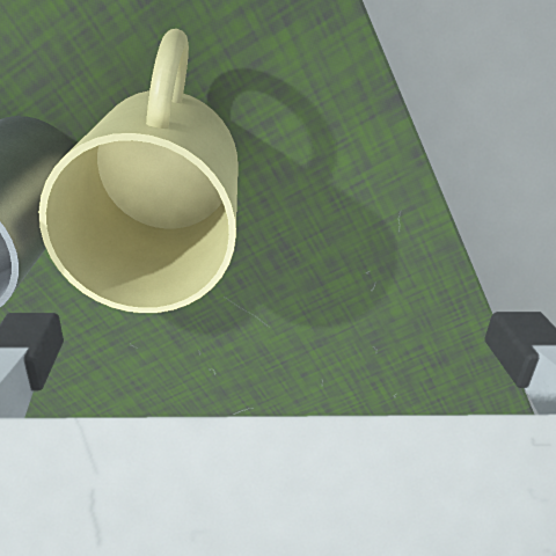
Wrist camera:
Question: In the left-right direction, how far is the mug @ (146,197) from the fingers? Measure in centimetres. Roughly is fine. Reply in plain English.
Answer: For the mug @ (146,197): 6 centimeters to the left.

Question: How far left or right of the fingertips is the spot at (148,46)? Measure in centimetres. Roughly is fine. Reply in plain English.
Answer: Probably 5 centimeters to the left.

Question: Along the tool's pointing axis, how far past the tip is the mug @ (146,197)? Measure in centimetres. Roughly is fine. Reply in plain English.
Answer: Approximately 22 centimeters.

